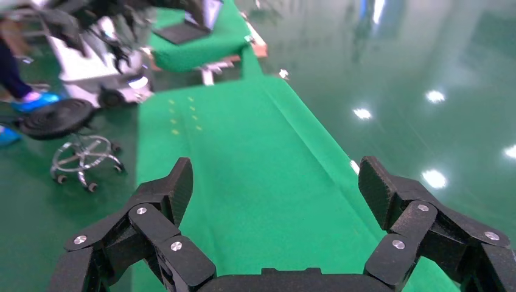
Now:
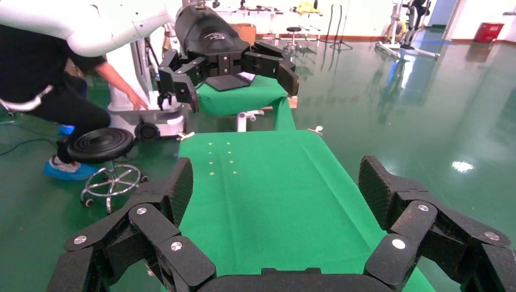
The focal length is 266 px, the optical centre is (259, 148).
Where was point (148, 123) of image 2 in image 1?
[110, 90]
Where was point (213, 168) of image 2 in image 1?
[176, 127]
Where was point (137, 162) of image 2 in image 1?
[106, 132]
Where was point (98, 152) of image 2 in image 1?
[56, 126]
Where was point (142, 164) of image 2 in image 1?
[112, 134]
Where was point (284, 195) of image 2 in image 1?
[251, 145]
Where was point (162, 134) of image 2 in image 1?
[127, 99]
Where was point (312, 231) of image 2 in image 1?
[280, 177]
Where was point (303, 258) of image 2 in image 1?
[271, 204]
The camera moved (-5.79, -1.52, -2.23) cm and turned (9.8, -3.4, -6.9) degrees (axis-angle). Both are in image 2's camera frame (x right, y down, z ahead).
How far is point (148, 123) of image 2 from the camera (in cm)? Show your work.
Match in image 1: (110, 90)
Lens distortion: small
With the camera's turn undone = (110, 90) rotated by (-9.8, 3.4, 6.9) degrees = (139, 122)
Shift in x = 139 − 148 = -9 px, too small to triangulate
Depth ≈ 186.2 cm
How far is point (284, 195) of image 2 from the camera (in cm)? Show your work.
Match in image 1: (251, 145)
Lens distortion: small
With the camera's turn undone = (251, 145) rotated by (-9.8, 3.4, 6.9) degrees = (264, 191)
Shift in x = 264 − 284 = -20 px
Pixels from centre = 264 − 259 = 5 px
Depth = (focal length × move right − pixels from centre × move ahead) ÷ shift = (266 × (-5.79) − 5 × (-2.23)) ÷ (-20) = (-1540.14 − (-11.15)) ÷ (-20) = -1528.99 ÷ (-20) = 76.4 cm
